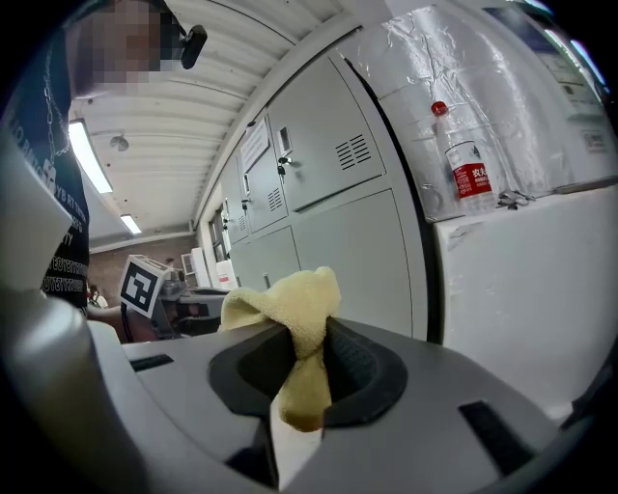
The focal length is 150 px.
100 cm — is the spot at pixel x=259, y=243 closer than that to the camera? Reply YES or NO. YES.
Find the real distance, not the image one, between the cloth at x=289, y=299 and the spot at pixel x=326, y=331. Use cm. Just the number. 4
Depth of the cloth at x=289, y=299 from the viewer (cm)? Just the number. 10
